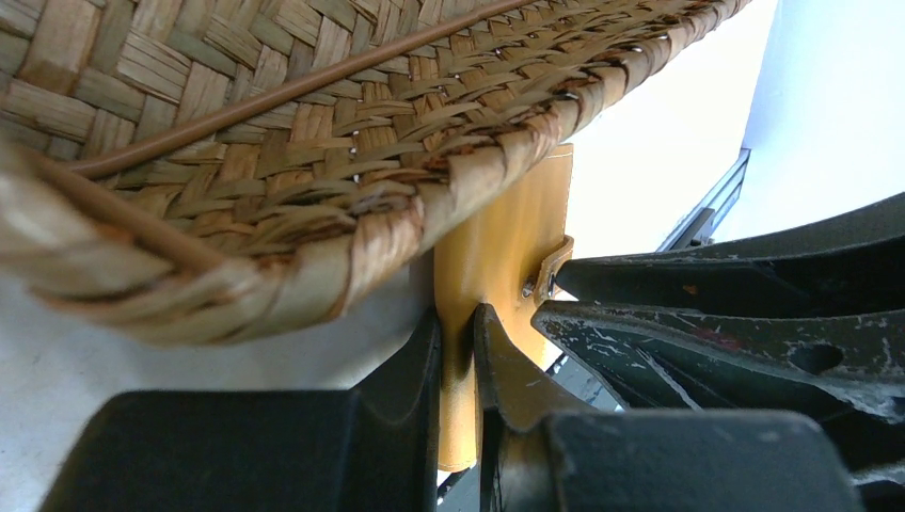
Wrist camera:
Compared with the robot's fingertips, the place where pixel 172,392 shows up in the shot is lower.
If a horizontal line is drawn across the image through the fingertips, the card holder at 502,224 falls above it.
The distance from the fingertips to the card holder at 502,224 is 3.3 cm.
